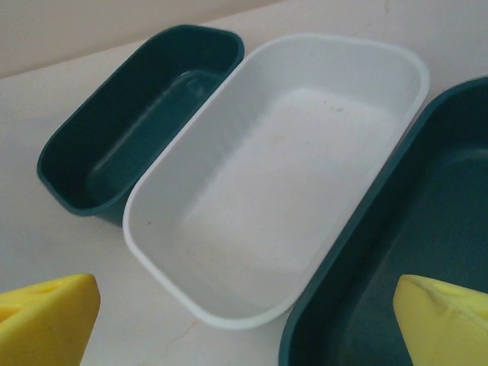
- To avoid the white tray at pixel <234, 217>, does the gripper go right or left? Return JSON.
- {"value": "right"}
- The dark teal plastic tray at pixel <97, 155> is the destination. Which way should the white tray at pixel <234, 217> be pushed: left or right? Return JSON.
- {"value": "left"}
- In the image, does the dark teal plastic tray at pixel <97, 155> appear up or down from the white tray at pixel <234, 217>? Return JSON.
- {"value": "up"}
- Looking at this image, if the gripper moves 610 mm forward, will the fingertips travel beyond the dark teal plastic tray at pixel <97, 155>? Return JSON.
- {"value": true}
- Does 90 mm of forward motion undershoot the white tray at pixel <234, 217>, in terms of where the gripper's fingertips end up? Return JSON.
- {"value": true}
